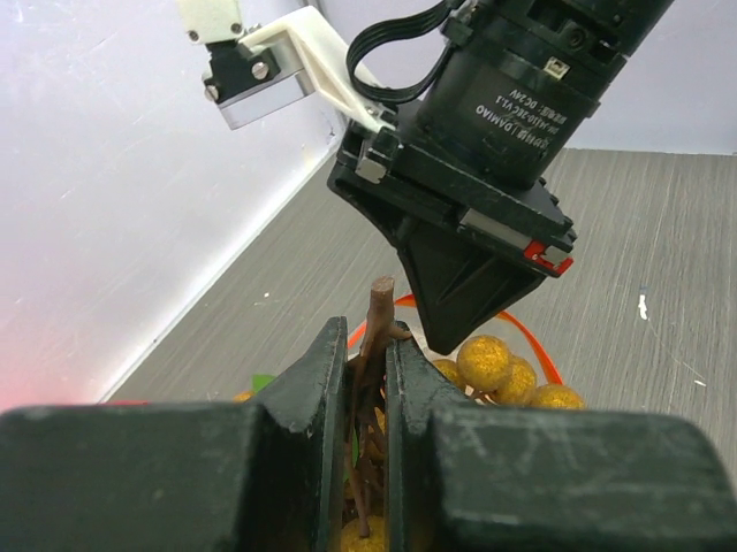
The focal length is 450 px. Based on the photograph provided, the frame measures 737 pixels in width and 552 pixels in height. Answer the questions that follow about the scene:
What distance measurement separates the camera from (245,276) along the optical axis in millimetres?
678

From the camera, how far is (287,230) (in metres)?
0.731

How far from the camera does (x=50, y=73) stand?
49.0 centimetres

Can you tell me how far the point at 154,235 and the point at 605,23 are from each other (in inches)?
24.36

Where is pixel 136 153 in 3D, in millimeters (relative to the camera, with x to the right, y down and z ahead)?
(-305, -164, 587)

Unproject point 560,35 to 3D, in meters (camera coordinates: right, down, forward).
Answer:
(0.059, -0.075, 0.138)

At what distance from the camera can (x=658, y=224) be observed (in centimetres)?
52.7

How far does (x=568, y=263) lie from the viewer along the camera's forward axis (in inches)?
6.94

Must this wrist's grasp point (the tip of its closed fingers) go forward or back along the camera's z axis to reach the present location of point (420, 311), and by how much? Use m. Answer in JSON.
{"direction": "forward", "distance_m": 0.076}

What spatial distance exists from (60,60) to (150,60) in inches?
4.31

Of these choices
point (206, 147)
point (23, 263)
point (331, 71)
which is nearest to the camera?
point (331, 71)

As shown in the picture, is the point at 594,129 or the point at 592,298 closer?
the point at 592,298

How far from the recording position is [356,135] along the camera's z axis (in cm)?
17.2

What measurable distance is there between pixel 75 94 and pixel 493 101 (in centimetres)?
54.7

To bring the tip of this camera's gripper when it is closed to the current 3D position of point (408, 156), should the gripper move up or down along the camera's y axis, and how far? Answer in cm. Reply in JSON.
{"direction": "up", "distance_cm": 5.8}

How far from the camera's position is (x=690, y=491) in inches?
1.20

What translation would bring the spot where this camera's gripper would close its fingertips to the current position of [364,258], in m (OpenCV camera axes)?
(-0.004, -0.045, 0.483)

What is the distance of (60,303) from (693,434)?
0.646 metres

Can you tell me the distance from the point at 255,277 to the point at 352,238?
0.156 m

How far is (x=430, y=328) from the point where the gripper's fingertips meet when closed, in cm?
8.9

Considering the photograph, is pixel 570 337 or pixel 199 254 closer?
pixel 570 337

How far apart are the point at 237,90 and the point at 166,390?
1.633ft

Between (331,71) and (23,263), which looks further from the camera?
(23,263)

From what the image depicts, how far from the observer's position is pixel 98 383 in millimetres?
598

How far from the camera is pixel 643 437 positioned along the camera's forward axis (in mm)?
33

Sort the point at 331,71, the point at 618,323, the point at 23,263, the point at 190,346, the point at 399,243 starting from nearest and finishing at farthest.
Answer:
1. the point at 331,71
2. the point at 399,243
3. the point at 618,323
4. the point at 23,263
5. the point at 190,346

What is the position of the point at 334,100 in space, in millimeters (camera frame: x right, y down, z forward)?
(-12, -64, 161)
